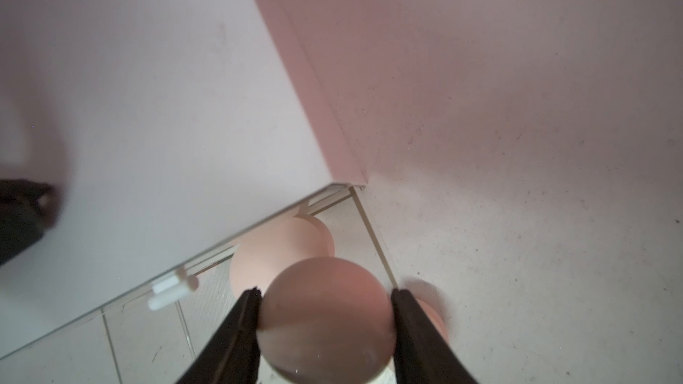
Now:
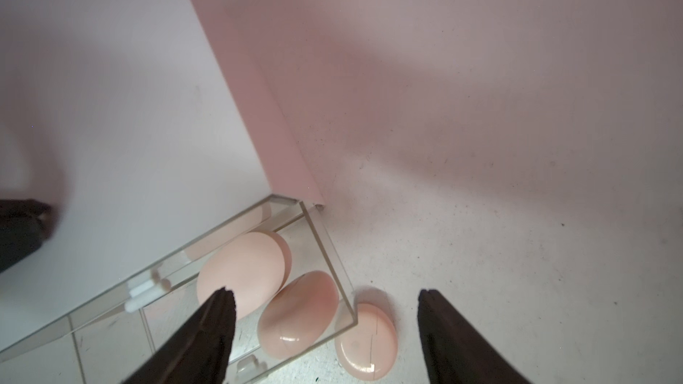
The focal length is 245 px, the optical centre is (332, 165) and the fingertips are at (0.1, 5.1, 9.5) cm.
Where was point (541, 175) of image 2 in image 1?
[652, 158]
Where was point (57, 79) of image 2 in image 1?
[60, 29]
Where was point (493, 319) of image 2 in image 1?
[568, 328]
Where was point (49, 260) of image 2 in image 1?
[52, 254]
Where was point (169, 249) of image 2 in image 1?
[194, 250]
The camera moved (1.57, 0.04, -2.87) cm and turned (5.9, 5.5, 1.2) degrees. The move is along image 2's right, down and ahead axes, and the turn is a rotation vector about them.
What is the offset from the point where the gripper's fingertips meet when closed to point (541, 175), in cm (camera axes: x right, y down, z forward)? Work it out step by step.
Same point in image 1: (652, 158)
Lens distortion: small
With the camera's turn undone = (652, 158) rotated by (-5.9, -5.5, -1.2) degrees = (596, 177)
Disparity in x = 596 − 541 = 55 px
Pixels from centre = 596 − 332 = 264 px
Depth = (focal length × move right − pixels from centre × move ahead) ÷ disparity = (245 × 1.57 − 264 × (-2.87)) ÷ 55 = (384.65 − (-757.68)) ÷ 55 = 1142.33 ÷ 55 = 20.8 cm
Right of the camera = (x − centre x) × depth ÷ focal length = (541 − 332) × 20.8 ÷ 245 = 17.7 cm
Down from the camera = (y − centre y) × depth ÷ focal length = (175 − 165) × 20.8 ÷ 245 = 0.8 cm
Offset = (right, down, depth) − fingertips = (17.7, 0.8, 20.8) − (0.1, 5.1, 9.5) = (17.6, -4.3, 11.3) cm
Would closing now pinch that exact spot? no
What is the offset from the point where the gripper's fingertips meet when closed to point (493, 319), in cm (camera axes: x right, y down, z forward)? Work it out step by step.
Same point in image 1: (568, 328)
Lens distortion: small
With the camera's turn undone = (568, 328) rotated by (-5.9, -5.5, -1.2) degrees = (545, 346)
Disparity in x = 545 − 493 = 52 px
Pixels from centre = 545 − 332 = 213 px
Depth = (focal length × move right − pixels from centre × move ahead) ÷ disparity = (245 × 1.57 − 213 × (-2.87)) ÷ 52 = (384.65 − (-611.31)) ÷ 52 = 995.96 ÷ 52 = 19.2 cm
Right of the camera ≈ 12.7 cm
Down from the camera ≈ 11.3 cm
Offset = (right, down, depth) − fingertips = (12.7, 11.3, 19.2) − (0.1, 5.1, 9.5) = (12.6, 6.2, 9.7) cm
Would closing now pinch that exact spot? no
